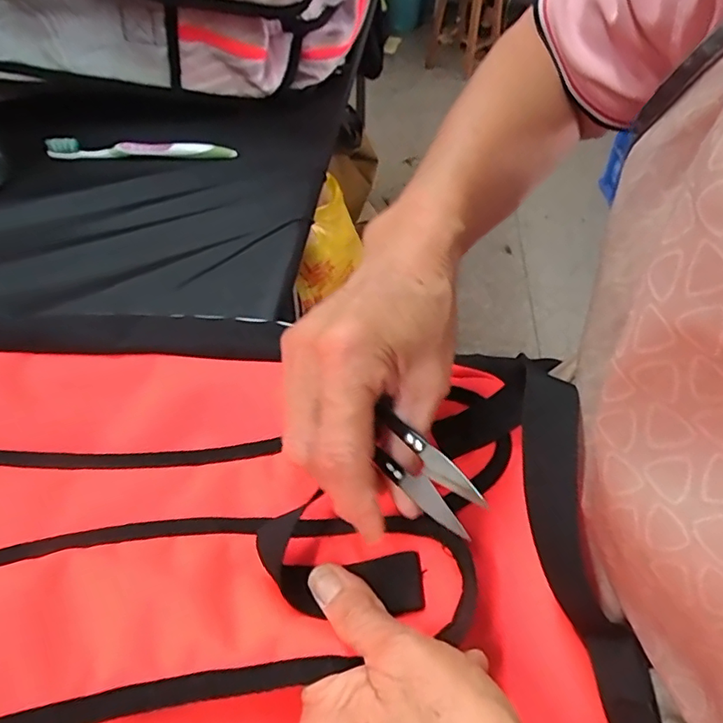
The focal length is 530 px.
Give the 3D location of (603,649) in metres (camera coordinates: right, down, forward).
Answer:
(0.111, 0.132, 0.241)

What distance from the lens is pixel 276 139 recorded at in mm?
572

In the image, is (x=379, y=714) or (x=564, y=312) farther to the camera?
(x=564, y=312)

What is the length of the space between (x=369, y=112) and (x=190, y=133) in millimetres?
1513

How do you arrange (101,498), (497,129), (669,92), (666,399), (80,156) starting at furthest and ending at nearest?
(80,156)
(497,129)
(101,498)
(669,92)
(666,399)

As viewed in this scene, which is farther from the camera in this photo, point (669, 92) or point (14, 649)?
point (669, 92)

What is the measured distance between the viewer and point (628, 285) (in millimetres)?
237

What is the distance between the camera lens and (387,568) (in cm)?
24.6

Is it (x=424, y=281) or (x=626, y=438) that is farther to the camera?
(x=424, y=281)

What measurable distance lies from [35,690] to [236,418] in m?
0.152

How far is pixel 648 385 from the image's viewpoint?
0.515 ft

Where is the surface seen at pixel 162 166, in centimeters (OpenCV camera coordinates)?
(-19.7, -19.2, 52.0)

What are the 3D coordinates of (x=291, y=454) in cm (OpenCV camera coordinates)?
(-2.9, 3.8, 21.6)

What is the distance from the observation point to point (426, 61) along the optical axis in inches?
97.10

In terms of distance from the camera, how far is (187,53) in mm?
551

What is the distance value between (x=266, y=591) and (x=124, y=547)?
6.8 cm

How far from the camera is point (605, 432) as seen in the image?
0.173m

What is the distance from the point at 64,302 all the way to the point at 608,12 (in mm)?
375

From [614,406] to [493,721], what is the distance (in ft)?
0.374

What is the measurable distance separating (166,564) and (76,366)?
0.141 metres

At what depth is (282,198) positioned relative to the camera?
481 mm

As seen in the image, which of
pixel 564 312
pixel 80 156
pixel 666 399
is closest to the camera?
pixel 666 399

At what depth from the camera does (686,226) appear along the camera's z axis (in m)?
0.141
